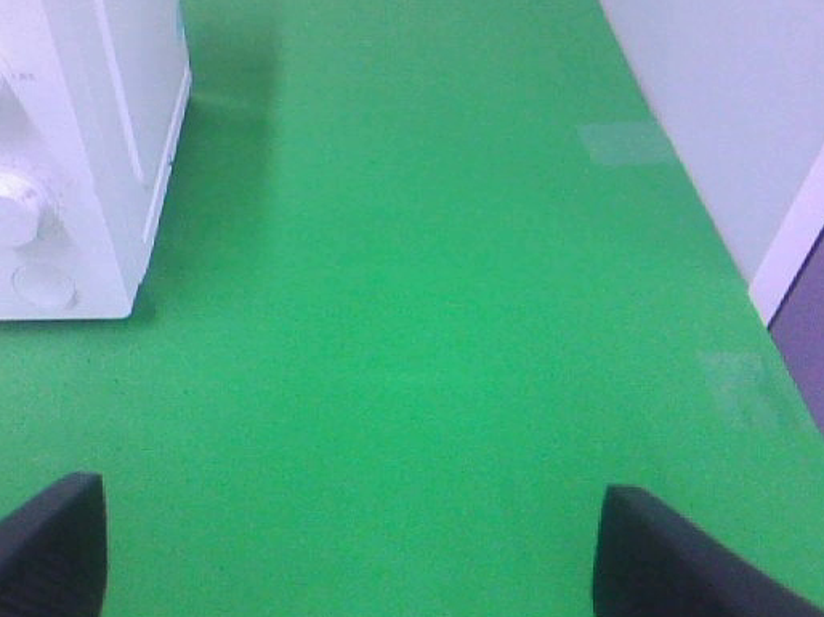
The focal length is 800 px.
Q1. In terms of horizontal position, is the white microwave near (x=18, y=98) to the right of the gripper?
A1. no

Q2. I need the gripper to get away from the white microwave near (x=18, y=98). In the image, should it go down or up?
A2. down

